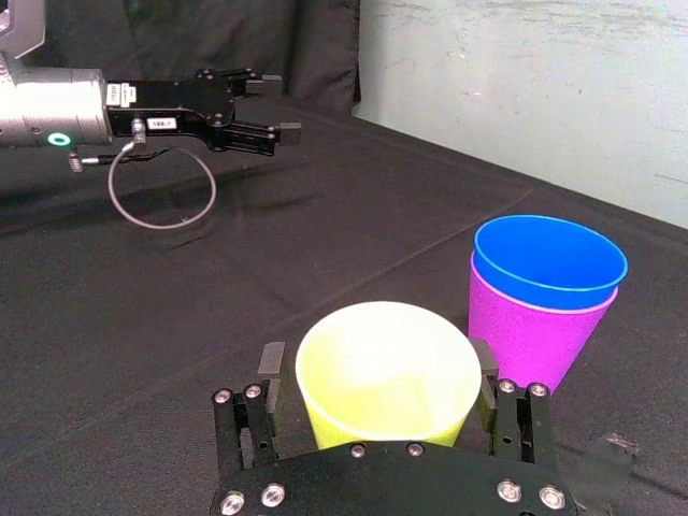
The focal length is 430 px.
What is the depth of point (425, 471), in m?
0.116
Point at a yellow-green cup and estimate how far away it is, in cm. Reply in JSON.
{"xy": [387, 367], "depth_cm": 18.6}
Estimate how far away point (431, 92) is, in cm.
90.9
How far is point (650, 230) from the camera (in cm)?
38.5
